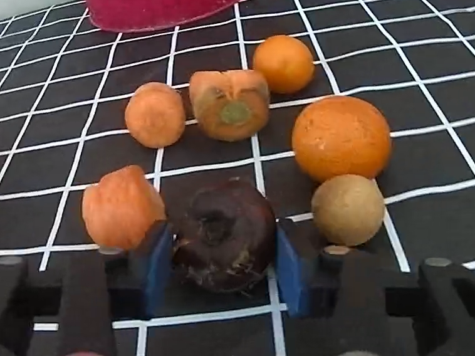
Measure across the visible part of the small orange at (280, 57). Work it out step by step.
True size ≈ 3.2 cm
Endpoints: (266, 39), (304, 88)
Apparent size = √((304 − 266)² + (88 − 39)²) = 62 px
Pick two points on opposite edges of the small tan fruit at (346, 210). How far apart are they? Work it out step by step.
True size ≈ 2.5 cm
Endpoints: (313, 216), (384, 205)
Apparent size = √((384 − 313)² + (216 − 205)²) = 72 px
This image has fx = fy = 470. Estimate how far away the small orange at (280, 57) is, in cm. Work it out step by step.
Depth = focal length × true size / apparent size = 470 × 3.2 / 62 = 24.3 cm
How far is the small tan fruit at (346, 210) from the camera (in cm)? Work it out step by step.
Depth = focal length × true size / apparent size = 470 × 2.5 / 72 = 16.3 cm
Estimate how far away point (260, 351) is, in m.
0.134
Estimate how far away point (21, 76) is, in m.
0.333
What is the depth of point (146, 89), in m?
0.230
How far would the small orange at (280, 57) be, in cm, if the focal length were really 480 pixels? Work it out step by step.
Depth = focal length × true size / apparent size = 480 × 3.2 / 62 = 24.8 cm
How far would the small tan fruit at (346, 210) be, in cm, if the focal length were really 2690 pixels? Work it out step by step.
Depth = focal length × true size / apparent size = 2690 × 2.5 / 72 = 93.4 cm
